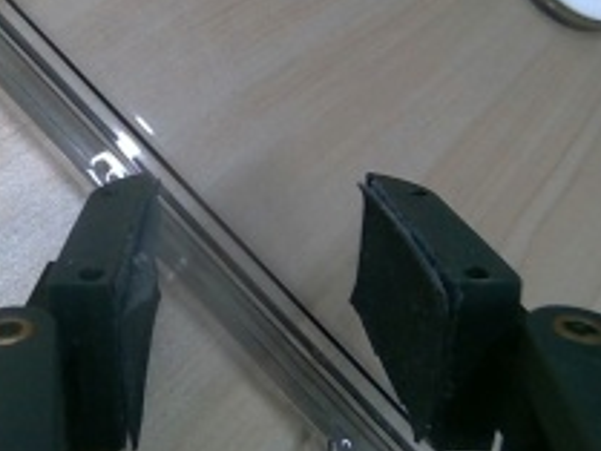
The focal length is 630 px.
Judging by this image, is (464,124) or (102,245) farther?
(464,124)

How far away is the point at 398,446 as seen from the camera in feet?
0.399

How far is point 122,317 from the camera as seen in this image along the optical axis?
0.069 m

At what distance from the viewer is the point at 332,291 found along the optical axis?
0.128m

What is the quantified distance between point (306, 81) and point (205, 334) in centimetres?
6.4

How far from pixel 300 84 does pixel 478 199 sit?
0.050 meters

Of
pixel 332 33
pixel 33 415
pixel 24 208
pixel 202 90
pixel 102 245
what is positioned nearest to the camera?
pixel 33 415

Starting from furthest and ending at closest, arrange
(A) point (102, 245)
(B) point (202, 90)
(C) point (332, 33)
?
(C) point (332, 33) > (B) point (202, 90) > (A) point (102, 245)

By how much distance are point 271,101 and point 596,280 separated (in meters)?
0.087

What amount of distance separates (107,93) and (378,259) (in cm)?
6.6

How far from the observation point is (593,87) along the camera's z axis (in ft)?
0.610

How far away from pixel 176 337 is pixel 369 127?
0.221 ft

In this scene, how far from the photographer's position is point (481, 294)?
7.3 cm

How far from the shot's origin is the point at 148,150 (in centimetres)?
12.1

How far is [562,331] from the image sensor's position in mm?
72

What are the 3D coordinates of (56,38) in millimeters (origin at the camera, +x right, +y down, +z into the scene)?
(-50, -39, 121)

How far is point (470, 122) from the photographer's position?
16.1 centimetres

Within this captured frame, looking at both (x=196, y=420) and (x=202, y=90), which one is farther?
(x=202, y=90)

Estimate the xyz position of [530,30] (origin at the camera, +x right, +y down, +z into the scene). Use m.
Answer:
(0.064, -0.055, 0.184)

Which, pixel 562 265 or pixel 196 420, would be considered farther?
pixel 562 265

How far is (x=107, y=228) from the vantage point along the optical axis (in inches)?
3.09

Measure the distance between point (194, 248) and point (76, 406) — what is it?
0.169 feet

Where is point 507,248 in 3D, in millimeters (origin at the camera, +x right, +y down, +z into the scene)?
(46, 5, 151)
